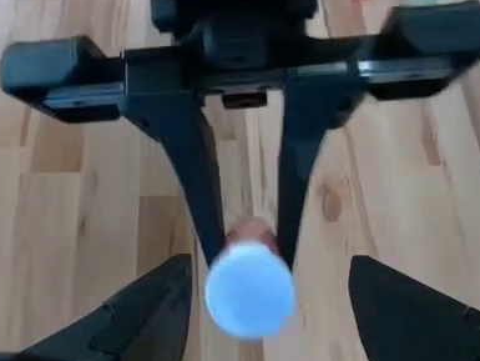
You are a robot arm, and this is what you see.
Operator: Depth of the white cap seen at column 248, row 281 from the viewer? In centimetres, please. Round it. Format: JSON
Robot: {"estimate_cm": 12}
